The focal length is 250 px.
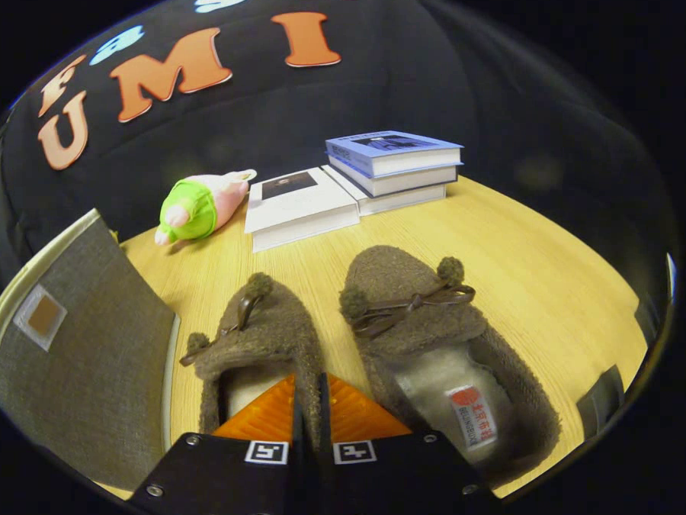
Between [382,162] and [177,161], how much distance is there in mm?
584

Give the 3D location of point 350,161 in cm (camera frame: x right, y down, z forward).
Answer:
(1.6, -18.3, 38.8)

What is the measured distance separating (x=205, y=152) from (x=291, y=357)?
68.4cm

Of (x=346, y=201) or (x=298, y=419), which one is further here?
(x=346, y=201)

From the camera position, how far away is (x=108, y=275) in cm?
13.9

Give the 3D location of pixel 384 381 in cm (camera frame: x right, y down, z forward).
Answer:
(2.4, 7.4, 11.5)

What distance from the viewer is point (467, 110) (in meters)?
0.588

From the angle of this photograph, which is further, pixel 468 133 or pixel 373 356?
pixel 468 133

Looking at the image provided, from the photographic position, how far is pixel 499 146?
2.051 ft

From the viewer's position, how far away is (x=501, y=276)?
0.225m

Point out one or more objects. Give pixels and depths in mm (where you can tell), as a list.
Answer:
- white book (295, 206): 366 mm
- grey fabric storage box (85, 355)
- wooden table (543, 278)

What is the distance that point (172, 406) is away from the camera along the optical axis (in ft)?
0.464

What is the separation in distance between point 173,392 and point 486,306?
299mm

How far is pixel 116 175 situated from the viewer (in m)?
0.472

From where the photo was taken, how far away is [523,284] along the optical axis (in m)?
0.209

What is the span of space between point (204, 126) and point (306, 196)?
0.445 meters

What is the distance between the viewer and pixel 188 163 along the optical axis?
0.560 metres

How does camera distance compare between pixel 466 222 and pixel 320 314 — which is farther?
pixel 466 222
